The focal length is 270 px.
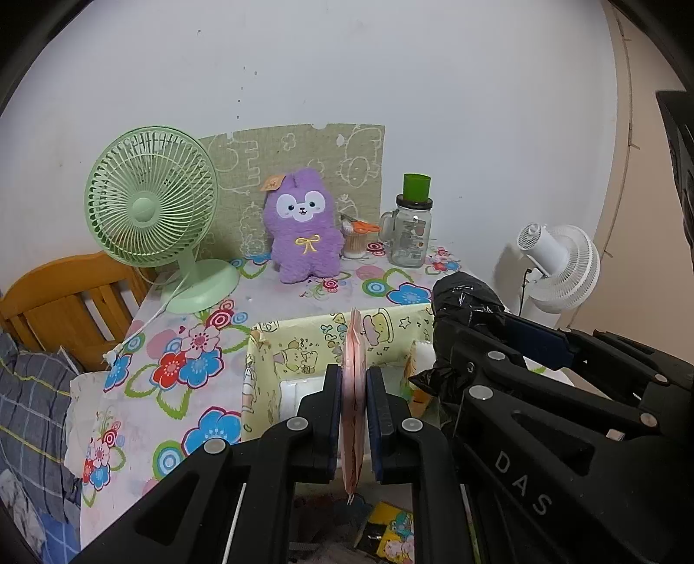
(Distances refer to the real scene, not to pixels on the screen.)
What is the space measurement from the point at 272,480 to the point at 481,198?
77.1 cm

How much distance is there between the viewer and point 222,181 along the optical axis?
0.47m

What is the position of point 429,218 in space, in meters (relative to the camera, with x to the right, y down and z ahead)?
(0.155, -0.166, 0.486)

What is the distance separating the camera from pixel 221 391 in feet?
0.97

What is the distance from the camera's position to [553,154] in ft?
1.90

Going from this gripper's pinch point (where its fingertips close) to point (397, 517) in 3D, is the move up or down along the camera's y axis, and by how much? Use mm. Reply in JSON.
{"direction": "down", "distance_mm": 146}

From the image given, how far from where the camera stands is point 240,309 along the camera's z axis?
1.404ft

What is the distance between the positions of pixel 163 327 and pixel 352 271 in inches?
14.80

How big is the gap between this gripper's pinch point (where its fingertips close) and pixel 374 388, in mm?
37

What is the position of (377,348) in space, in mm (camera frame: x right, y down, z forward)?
(31, 50, 296)

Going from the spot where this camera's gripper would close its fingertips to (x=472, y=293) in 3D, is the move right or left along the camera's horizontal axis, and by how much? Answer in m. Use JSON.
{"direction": "right", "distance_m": 0.067}

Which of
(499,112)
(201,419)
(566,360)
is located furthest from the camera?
(499,112)

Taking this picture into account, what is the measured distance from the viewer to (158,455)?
211 mm

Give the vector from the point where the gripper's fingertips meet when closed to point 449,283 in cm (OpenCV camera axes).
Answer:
(5.7, -4.6, 1.5)

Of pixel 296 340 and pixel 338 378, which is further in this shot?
pixel 296 340

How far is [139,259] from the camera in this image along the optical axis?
12.03 inches

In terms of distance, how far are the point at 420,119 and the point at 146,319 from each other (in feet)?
2.31

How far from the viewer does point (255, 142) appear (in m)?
0.44

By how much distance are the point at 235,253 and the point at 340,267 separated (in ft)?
0.83

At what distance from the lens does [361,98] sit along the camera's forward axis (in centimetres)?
42.9

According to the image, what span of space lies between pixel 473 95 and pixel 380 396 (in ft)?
2.34

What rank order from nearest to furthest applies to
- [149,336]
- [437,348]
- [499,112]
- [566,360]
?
[566,360] → [437,348] → [149,336] → [499,112]

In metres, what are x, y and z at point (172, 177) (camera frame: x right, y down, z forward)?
(-0.229, -0.163, 0.261)

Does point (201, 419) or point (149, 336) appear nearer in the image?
point (201, 419)

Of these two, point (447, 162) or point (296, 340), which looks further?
point (447, 162)

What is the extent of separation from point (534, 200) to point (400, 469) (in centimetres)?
93.4

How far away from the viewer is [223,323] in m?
0.40
